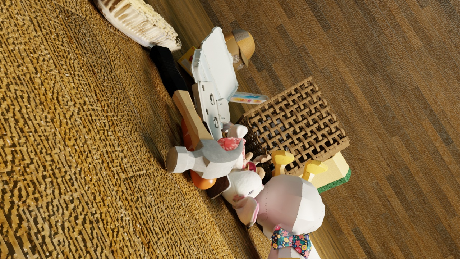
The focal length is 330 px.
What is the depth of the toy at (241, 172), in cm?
61.4
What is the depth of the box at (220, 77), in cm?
82.8
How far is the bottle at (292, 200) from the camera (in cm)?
79.1
